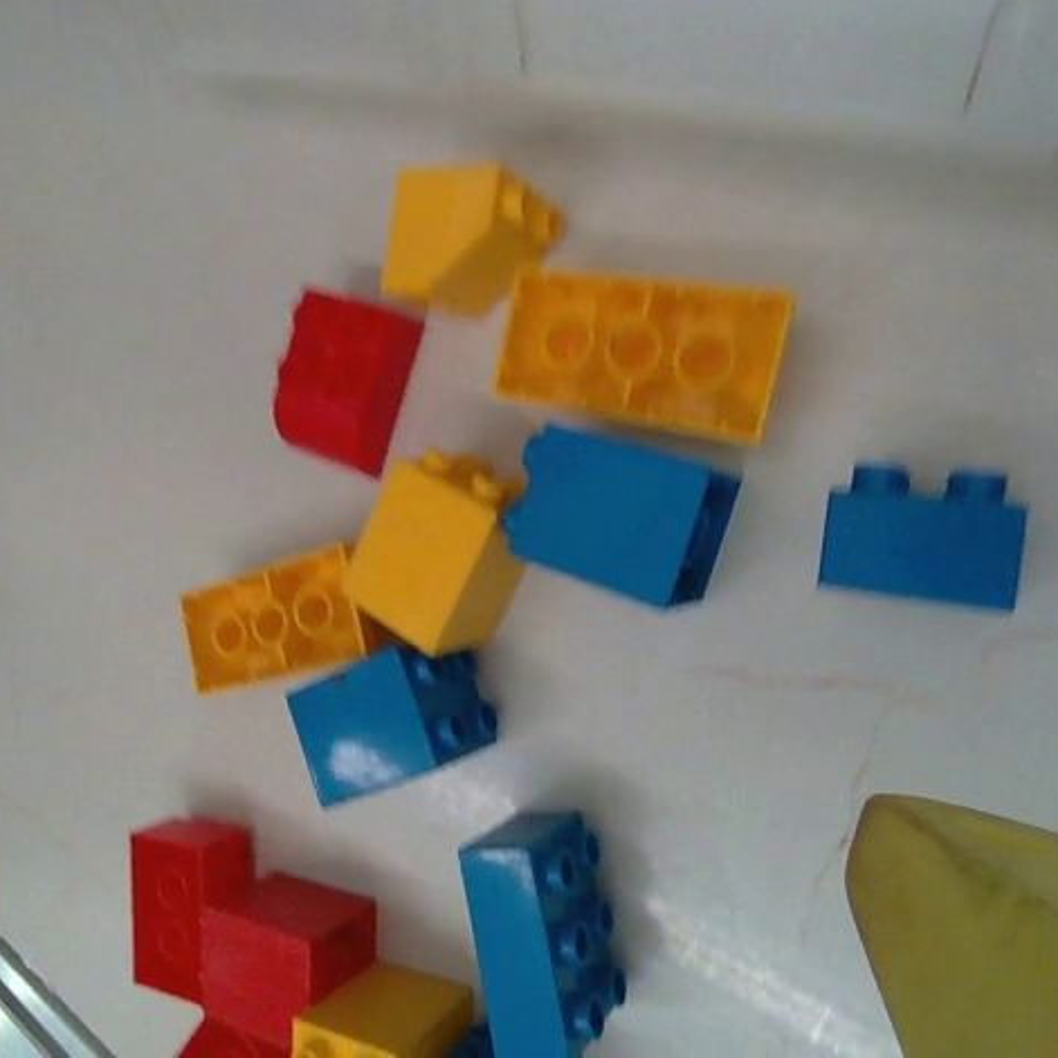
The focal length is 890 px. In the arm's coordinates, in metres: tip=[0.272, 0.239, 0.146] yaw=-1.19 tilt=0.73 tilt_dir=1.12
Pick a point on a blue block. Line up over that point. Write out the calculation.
Blue block: at (621, 517)
Spot straight below the gripper: (705, 685)
Gap right in the image ≈ -0.010 m
Gap up in the image ≈ 0.039 m
Image right, in the arm's axes = (cos(yaw), sin(yaw)) = (cos(-1.19), sin(-1.19)) = (0.372, -0.928)
Image up, in the arm's axes = (-sin(yaw), cos(yaw)) = (0.928, 0.372)
Move = gap right × image right + gap up × image up = -0.010 × (0.372, -0.928) + 0.039 × (0.928, 0.372) = (0.032, 0.024) m
Goal = tip + move = (0.272, 0.239) + (0.032, 0.024) = (0.304, 0.263) m
Distance to move = √(0.032² + 0.024²) = 0.040 m
Lined up before moving (within 0.02 m)? 0.040 ≥ 0.02, so no
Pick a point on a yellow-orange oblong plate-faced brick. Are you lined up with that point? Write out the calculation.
Yellow-orange oblong plate-faced brick: at (643, 351)
Spot straight below the gripper: (705, 685)
Gap right in the image ≈ -0.008 m
Gap up in the image ≈ 0.077 m
Image right, in the arm's axes = (cos(yaw), sin(yaw)) = (cos(-1.19), sin(-1.19)) = (0.372, -0.928)
Image up, in the arm's axes = (-sin(yaw), cos(yaw)) = (0.928, 0.372)
Move = gap right × image right + gap up × image up = -0.008 × (0.372, -0.928) + 0.077 × (0.928, 0.372) = (0.068, 0.036) m
Goal = tip + move = (0.272, 0.239) + (0.068, 0.036) = (0.340, 0.275) m
Distance to move = √(0.068² + 0.036²) = 0.077 m
Lined up (within 0.02 m)? 0.077 ≥ 0.02, so no
